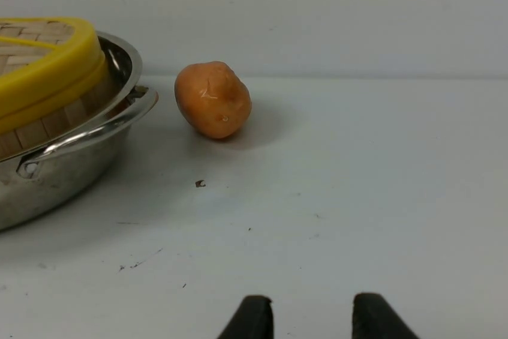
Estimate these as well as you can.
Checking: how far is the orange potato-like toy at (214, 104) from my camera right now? about 44.5cm
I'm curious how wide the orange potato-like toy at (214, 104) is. about 7.0cm
